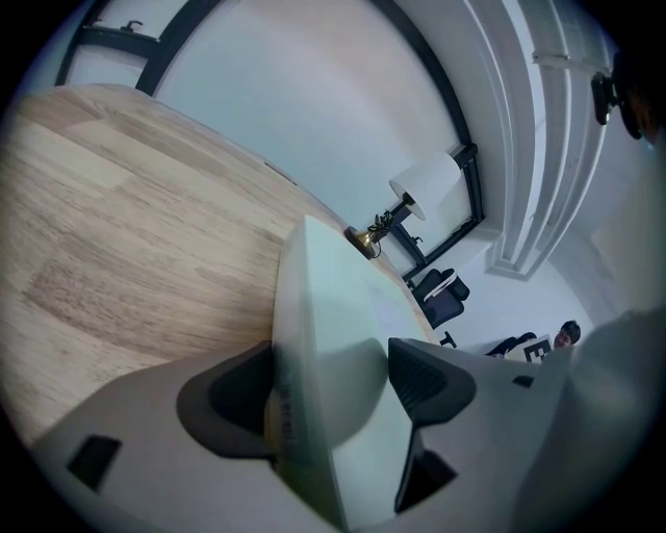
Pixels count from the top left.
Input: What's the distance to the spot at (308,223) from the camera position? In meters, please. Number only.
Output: 0.127
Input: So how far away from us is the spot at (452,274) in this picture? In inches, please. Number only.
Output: 54.0
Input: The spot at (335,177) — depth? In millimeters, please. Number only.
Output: 863
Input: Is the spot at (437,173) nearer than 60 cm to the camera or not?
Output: yes
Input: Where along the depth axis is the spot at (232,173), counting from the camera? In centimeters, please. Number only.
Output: 22.9
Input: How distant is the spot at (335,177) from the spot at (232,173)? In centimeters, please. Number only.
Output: 75.7
